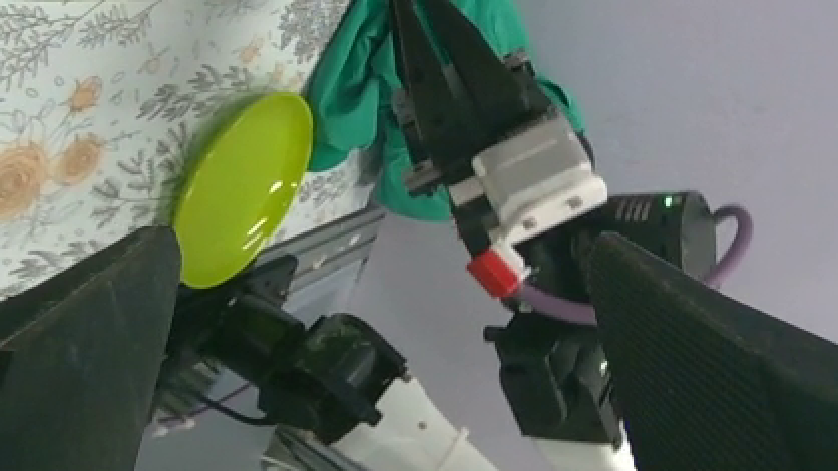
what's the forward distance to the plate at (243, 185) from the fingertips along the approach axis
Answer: 259 millimeters
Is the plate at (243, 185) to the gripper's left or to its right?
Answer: left
